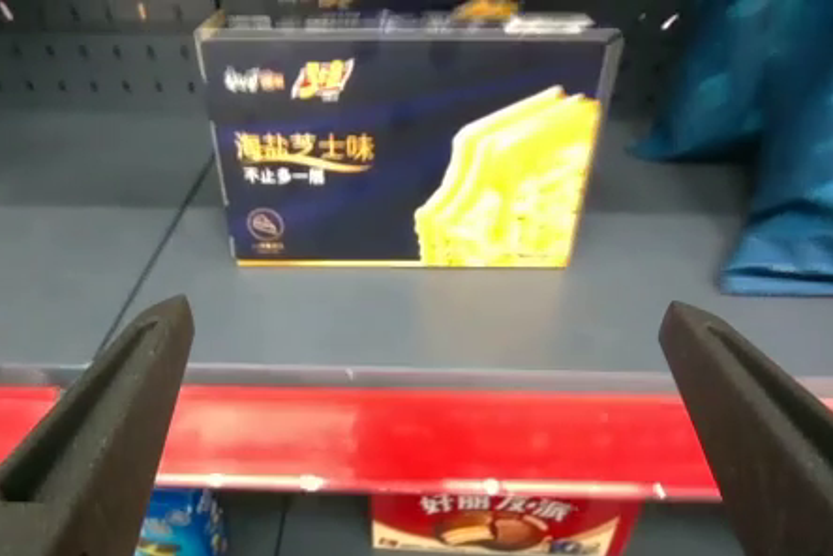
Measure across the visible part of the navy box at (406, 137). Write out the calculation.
True span ≈ 16.8 cm
Edges: (212, 137), (599, 137)
Apparent span = 599 - 212 = 387 px
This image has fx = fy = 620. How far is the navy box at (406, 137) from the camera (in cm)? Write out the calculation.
Depth = focal length × true span / apparent span = 620 × 16.8 / 387 = 26.9 cm
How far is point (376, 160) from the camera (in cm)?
27.2
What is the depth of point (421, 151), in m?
0.269
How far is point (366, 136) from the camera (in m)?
0.266
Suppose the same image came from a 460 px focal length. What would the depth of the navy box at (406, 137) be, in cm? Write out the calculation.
Depth = focal length × true span / apparent span = 460 × 16.8 / 387 = 20.0 cm
